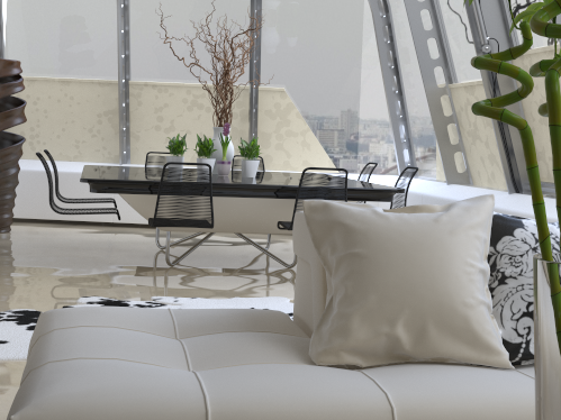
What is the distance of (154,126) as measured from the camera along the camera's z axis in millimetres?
11988

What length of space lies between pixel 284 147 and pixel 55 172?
347 centimetres

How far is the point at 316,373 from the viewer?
2.70 m

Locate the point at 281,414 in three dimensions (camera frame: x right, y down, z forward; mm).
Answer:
(4, 489, 2444)

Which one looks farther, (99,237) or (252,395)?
(99,237)

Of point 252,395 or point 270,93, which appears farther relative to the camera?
point 270,93

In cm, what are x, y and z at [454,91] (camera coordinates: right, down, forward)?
(173, -118, 979)

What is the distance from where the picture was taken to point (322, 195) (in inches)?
304

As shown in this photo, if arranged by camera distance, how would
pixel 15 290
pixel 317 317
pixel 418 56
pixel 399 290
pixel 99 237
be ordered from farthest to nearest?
1. pixel 99 237
2. pixel 418 56
3. pixel 15 290
4. pixel 317 317
5. pixel 399 290

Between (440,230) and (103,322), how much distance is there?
3.72ft

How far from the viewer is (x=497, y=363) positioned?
9.32 feet

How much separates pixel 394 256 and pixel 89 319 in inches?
41.7

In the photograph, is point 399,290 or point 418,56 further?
point 418,56

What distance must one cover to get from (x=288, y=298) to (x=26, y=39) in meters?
6.25

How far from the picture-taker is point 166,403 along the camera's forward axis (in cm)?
243

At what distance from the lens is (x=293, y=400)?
8.17 feet

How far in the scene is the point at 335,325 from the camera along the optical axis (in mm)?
2897

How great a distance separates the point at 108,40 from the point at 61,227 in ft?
7.38

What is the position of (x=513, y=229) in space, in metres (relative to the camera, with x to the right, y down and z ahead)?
(0.72, 0.06, 3.09)

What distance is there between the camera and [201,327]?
11.0 feet

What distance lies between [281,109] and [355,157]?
3.55 feet

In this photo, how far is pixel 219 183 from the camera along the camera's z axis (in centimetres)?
750

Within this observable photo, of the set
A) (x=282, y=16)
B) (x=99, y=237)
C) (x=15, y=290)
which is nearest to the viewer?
(x=15, y=290)
